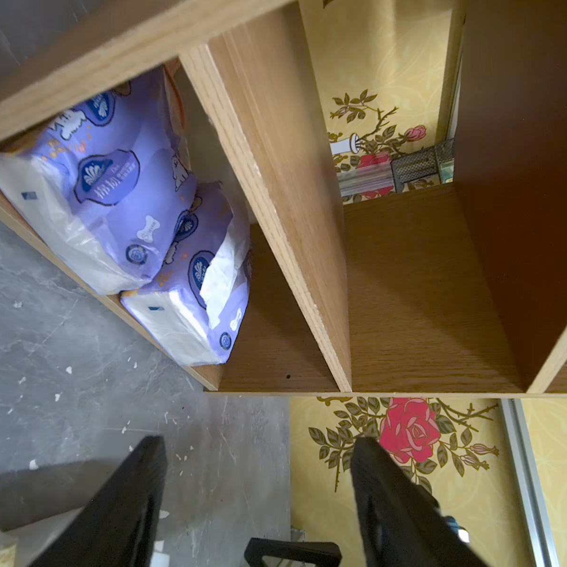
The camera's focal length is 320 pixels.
Operator: what's the side-to-side gap from the fingers to the lavender tissue pack @ <98, 182>
I need it in inches.
Robot: left 3.7 in
Operator: How far must you still advance to be level with the lavender tissue pack @ <98, 182> (inches)?
Robot: 5.2 in
Operator: Identify whether the end effector should move up or down in the wrist image to point at the lavender tissue pack @ <98, 182>.
Robot: up
